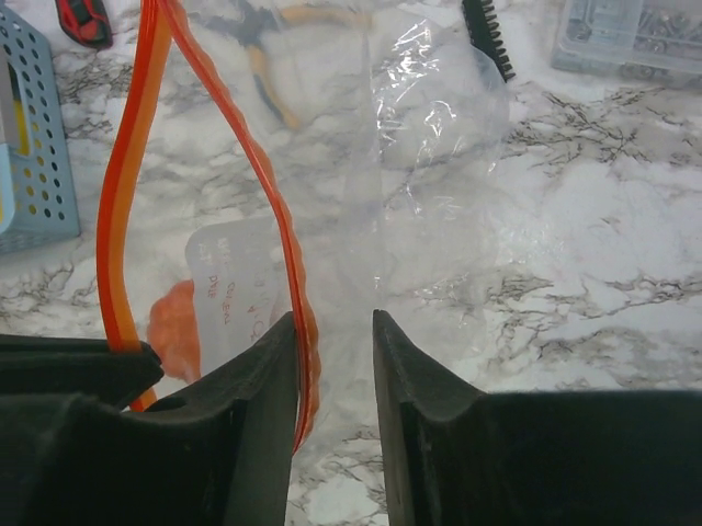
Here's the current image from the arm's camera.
The picture puts the point at 160,432 at a depth of 4 cm.
The estimated depth of the point at 626,163 from the camera is 34 cm.
The distance from the camera to the point at 534,256 is 34 cm.
Of the point at 159,199 and the point at 70,359, the camera is closer to the point at 70,359.
The range from the camera to the point at 346,488 is 35 cm.
The point at 145,385 has a depth from the camera of 18 cm.
A straight line from the point at 346,488 to the point at 159,199 would be 29 cm long.
